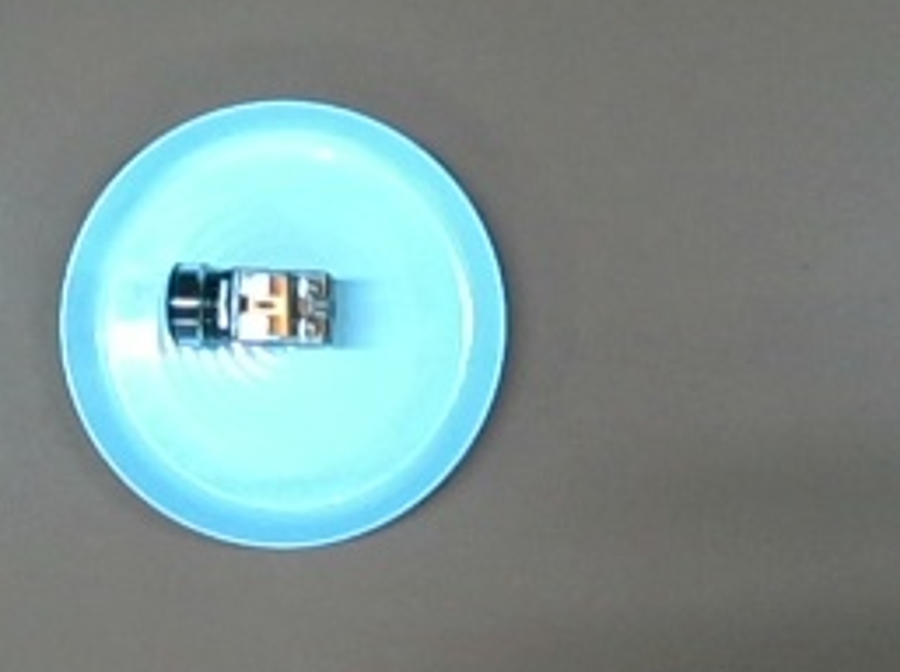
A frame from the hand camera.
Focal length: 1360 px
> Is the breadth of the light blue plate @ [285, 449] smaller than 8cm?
no
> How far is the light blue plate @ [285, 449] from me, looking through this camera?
22.9in
